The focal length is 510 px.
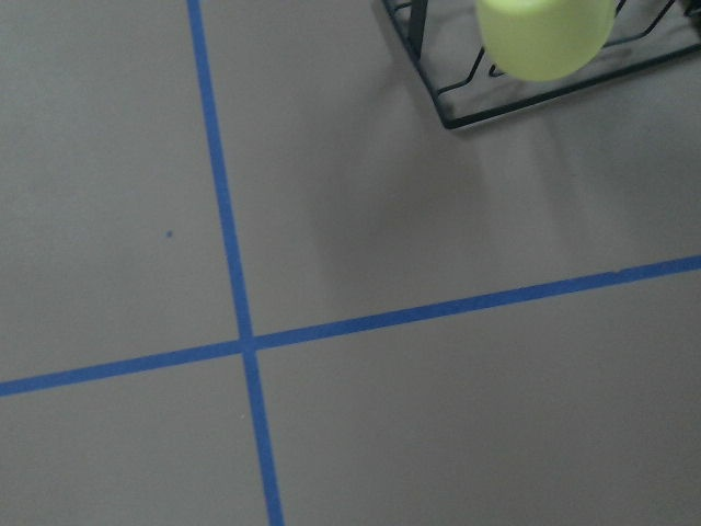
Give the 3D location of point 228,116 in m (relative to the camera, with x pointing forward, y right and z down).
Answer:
(0.395, -0.095, -0.115)

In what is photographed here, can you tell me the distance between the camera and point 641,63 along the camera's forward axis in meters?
0.389

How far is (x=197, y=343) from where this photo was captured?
1.205ft

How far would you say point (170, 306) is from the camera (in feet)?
1.222

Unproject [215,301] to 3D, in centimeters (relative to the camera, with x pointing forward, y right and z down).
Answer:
(37.2, -9.9, 2.7)

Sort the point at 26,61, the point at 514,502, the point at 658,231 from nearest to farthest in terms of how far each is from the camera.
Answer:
the point at 514,502
the point at 658,231
the point at 26,61

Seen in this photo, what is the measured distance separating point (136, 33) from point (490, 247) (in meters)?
0.328

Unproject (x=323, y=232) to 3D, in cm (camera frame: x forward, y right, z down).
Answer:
(37.8, -2.0, -2.4)

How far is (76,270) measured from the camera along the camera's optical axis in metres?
0.379

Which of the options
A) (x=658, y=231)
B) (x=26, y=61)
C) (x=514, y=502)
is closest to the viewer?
(x=514, y=502)

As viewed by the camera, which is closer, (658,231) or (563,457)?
(563,457)

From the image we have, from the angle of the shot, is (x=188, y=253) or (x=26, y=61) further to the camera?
(x=26, y=61)

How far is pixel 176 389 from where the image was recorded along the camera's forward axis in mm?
362

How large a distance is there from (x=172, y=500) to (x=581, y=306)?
12.49 inches

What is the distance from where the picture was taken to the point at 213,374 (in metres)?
0.363

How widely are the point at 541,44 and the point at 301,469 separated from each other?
0.302 metres

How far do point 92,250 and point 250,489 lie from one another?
209 millimetres

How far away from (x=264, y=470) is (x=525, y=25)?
31.5 cm

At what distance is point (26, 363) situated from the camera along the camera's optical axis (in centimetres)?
36.9

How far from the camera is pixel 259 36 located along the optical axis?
1.330 feet

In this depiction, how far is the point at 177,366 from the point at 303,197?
0.153m

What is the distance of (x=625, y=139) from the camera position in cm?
38.3
